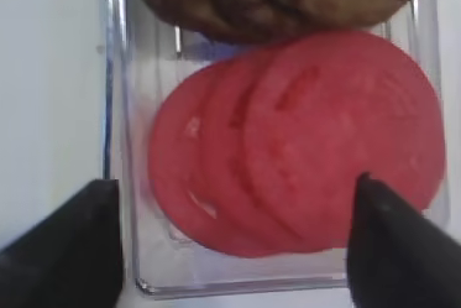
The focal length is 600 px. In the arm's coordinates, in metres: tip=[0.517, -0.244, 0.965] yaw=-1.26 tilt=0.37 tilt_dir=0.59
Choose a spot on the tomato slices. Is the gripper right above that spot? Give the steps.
Tomato slices: pixel (300, 140)
Where the gripper would land: (265, 183)
Gap right in the image: about 0.014 m
Gap up in the image: about 0.017 m
Image right, in the arm's axes = (cos(yaw), sin(yaw)) = (cos(-1.26), sin(-1.26)) = (0.306, -0.952)
Image up, in the arm's axes = (-sin(yaw), cos(yaw)) = (0.952, 0.306)
Move = gap right * image right + gap up * image up = 0.014 * (0.306, -0.952) + 0.017 * (0.952, 0.306) = (0.020, -0.008) m
New position = tip + move = (0.517, -0.244) + (0.020, -0.008) = (0.537, -0.252) m
Length of the move = sqrt(0.020^2 + (-0.008)^2) = 0.022 m
Lined up (within 0.02 m)? 0.022 >= 0.02, so no
